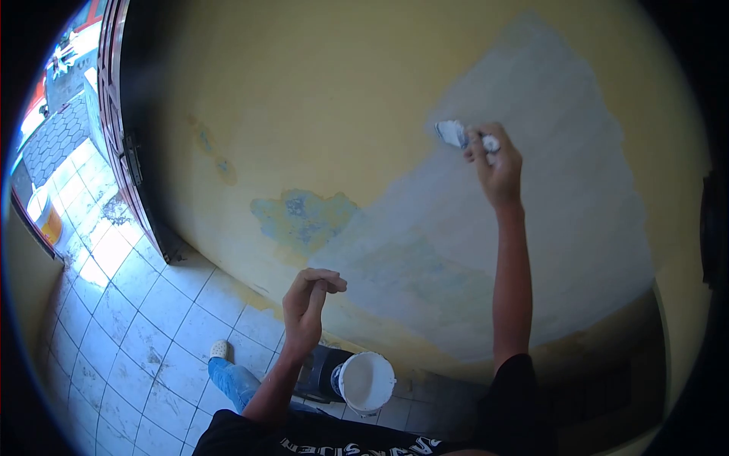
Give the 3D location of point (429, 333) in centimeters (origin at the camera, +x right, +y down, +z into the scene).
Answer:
(36.6, 57.9, 116.4)

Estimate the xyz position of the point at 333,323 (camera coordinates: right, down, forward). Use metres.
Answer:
(-0.187, 0.585, 1.363)

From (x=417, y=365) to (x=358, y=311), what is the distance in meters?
0.950

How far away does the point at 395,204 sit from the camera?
60.6 cm

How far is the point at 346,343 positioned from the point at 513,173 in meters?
1.561

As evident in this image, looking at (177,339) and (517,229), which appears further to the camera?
(177,339)

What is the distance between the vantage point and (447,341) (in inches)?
46.65

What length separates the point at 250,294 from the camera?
1372 millimetres

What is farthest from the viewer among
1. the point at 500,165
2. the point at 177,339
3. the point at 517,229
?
the point at 177,339

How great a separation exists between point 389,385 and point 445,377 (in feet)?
4.319

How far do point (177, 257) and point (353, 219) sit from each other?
1.318m

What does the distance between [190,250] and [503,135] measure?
1732 millimetres

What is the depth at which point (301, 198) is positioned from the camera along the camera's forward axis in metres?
0.678

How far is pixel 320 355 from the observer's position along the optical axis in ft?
3.440

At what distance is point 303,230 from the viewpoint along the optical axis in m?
0.783

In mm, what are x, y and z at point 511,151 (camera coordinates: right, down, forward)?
(204, -107, 259)

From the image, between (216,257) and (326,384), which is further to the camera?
(216,257)

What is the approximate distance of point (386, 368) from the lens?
94.9 centimetres

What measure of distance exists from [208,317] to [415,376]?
1.688 meters

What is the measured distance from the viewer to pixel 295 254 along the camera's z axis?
2.974 ft

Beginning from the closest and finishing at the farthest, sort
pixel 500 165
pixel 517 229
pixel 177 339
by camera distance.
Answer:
pixel 500 165 < pixel 517 229 < pixel 177 339

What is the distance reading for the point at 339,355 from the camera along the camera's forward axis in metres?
1.000
